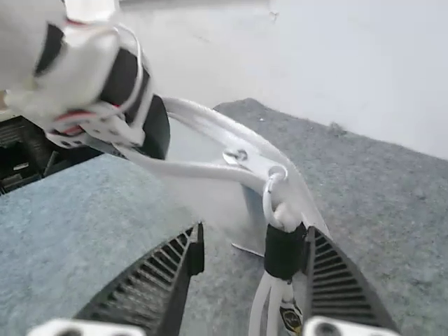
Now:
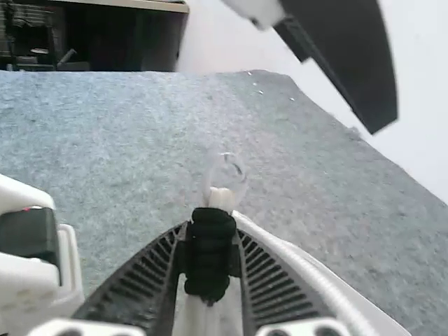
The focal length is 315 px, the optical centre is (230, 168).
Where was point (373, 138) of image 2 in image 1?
[356, 124]
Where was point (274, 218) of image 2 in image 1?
hidden
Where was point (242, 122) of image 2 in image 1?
hidden
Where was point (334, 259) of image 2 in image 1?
hidden
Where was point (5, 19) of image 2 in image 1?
out of view
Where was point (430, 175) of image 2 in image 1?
[433, 140]
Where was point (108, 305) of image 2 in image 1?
on the gripper
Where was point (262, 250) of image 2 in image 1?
on the gripper
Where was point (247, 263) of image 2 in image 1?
on the gripper
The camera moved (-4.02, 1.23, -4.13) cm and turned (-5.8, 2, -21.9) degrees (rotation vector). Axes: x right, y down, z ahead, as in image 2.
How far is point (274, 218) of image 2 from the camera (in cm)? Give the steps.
Same point in image 1: hidden, so can't triangulate
Depth ≈ 35.1 cm
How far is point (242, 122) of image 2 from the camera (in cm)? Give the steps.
Same point in image 1: hidden, so can't triangulate
Depth ≈ 50.1 cm
